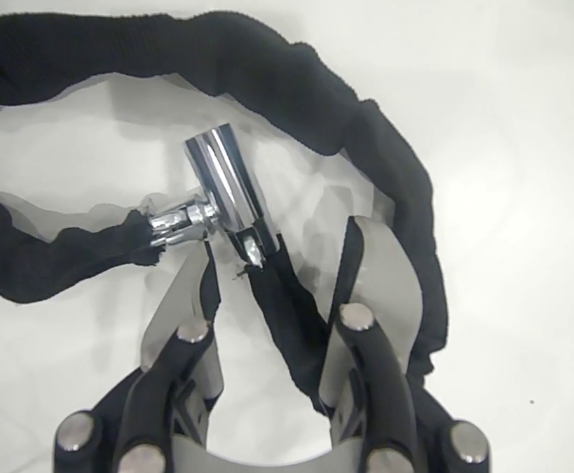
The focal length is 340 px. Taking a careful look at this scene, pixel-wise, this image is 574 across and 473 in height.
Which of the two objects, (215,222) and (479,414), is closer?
(215,222)

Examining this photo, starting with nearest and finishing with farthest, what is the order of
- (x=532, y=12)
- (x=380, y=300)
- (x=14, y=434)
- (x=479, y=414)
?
(x=380, y=300), (x=532, y=12), (x=14, y=434), (x=479, y=414)

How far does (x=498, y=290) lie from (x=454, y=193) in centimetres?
5.6

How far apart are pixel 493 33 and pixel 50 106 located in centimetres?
15.3

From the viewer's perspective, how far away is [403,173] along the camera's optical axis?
0.120 metres

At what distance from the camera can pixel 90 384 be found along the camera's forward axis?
140 mm

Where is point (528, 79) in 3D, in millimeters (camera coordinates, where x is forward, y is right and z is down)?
(128, 90, -58)

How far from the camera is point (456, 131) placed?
0.130 meters

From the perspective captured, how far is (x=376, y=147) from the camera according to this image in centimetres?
11.4

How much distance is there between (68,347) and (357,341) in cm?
12.4

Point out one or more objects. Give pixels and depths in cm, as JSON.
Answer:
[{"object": "chrome pin", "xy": [177, 220], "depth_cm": 11.9}]

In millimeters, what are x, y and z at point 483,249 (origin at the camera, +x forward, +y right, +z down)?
(151, 86, 5)

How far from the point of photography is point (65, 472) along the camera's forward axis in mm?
58

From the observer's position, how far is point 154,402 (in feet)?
0.216

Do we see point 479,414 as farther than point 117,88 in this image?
Yes

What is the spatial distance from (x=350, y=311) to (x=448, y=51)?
98 millimetres

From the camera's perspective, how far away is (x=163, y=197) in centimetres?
12.0

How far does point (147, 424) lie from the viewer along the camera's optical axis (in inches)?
2.41
